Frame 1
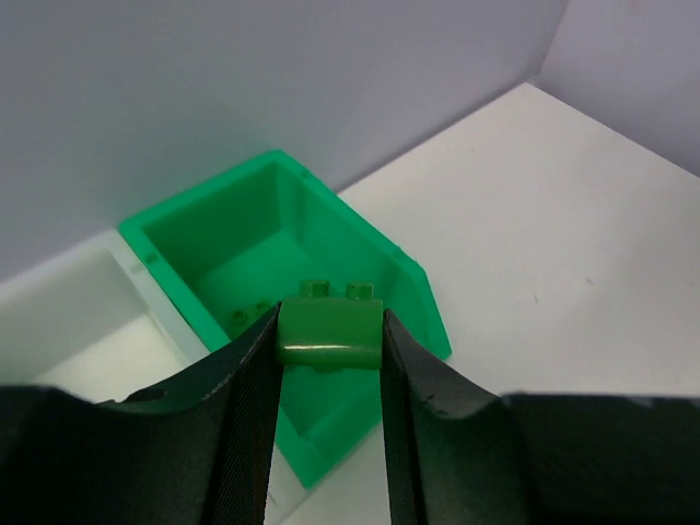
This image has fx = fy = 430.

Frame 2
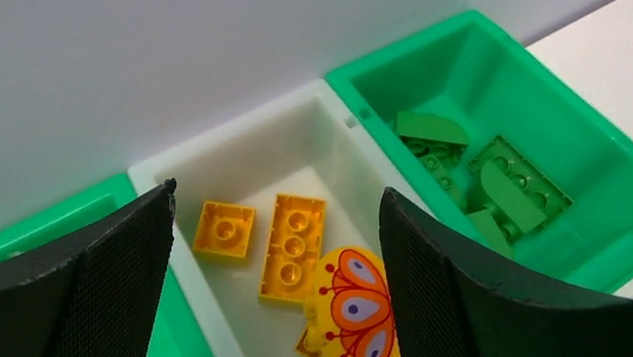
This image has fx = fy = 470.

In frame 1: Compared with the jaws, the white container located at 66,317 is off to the left.
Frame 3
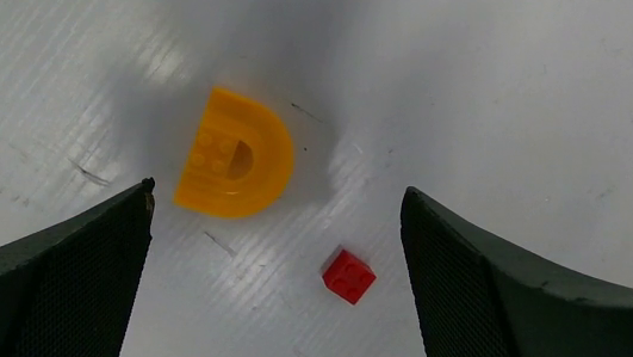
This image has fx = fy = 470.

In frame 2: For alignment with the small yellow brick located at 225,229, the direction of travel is left.
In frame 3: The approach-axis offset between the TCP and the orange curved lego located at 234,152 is 30 millimetres.
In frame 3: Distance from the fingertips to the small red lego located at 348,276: 72 millimetres.
